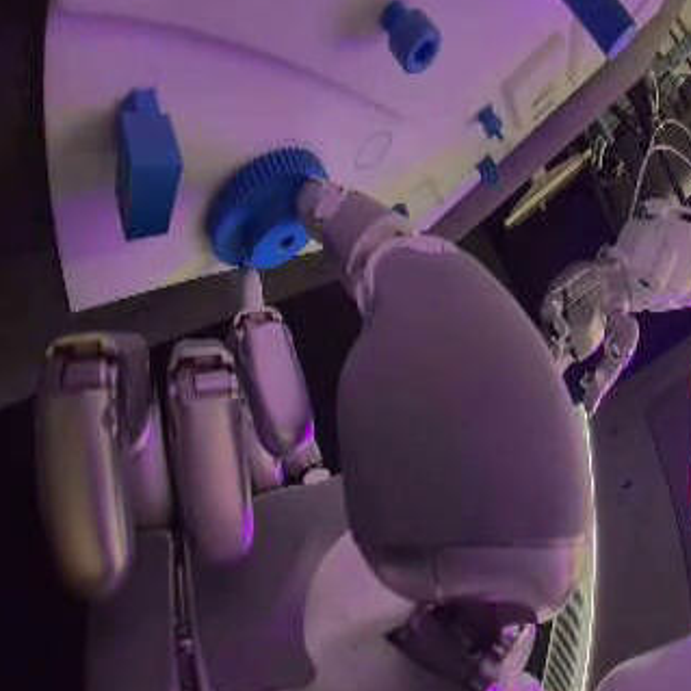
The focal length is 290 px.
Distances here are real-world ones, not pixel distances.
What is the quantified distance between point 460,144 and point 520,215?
1663 mm

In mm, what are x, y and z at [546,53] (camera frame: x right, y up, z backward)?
(133, 145, -122)

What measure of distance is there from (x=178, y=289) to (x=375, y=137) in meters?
0.13

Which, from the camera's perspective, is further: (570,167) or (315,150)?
(570,167)

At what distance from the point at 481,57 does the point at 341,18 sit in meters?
0.09

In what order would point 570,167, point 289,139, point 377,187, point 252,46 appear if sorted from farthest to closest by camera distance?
point 570,167
point 377,187
point 289,139
point 252,46

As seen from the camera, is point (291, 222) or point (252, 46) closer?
point (252, 46)

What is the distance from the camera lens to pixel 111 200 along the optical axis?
0.07 metres

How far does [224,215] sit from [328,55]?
0.198ft

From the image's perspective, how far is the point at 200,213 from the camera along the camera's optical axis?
0.342ft

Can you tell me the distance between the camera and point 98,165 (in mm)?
59

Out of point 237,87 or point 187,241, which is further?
point 187,241

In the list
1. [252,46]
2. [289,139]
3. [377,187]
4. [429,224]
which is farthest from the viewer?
[429,224]

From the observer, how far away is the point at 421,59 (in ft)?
0.21

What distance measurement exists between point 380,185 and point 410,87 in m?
0.09

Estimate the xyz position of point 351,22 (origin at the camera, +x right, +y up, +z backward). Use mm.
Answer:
(3, 68, -58)

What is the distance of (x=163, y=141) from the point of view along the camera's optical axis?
0.05 m

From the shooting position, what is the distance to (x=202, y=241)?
0.12m

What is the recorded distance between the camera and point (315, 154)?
0.366 feet

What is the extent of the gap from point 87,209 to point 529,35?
0.21 metres

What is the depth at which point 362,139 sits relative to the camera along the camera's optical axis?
12.4 cm

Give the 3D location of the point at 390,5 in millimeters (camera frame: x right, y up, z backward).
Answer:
(14, 73, -57)

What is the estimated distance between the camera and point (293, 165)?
101mm
